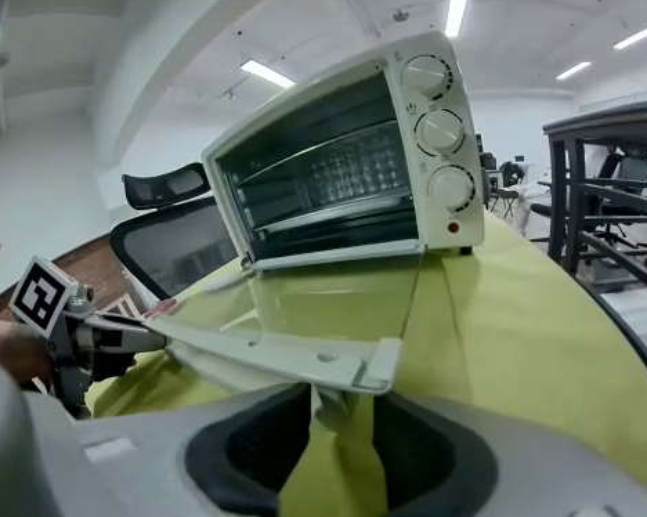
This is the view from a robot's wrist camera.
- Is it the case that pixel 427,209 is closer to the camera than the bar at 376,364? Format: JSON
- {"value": false}
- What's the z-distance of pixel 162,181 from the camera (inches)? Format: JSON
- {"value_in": 25.7}
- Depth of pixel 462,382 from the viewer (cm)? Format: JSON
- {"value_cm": 10.2}
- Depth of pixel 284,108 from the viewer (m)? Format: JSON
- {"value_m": 0.260}
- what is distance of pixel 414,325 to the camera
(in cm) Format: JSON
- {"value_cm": 16.7}
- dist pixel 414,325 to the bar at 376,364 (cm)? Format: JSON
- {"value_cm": 9.5}
